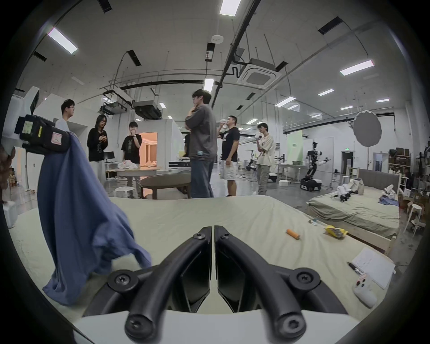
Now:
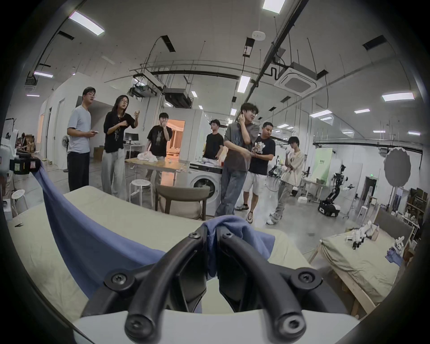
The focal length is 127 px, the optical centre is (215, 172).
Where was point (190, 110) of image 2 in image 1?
[161, 121]
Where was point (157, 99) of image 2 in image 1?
[128, 114]
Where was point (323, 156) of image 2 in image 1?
[295, 140]
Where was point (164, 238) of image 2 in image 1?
[155, 212]
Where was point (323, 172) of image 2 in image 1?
[298, 154]
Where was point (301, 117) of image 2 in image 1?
[268, 109]
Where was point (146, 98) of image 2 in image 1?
[117, 115]
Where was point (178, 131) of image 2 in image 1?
[152, 145]
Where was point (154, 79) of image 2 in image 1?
[123, 94]
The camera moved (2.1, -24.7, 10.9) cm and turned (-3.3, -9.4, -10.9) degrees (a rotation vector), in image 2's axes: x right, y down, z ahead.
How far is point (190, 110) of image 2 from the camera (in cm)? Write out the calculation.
Same point in image 1: (161, 121)
Lens distortion: too large to triangulate
Depth by eye ≈ 643.0 cm
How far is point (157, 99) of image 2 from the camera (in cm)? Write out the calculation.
Same point in image 1: (128, 114)
Lens distortion: too large to triangulate
Depth by eye ≈ 554.5 cm
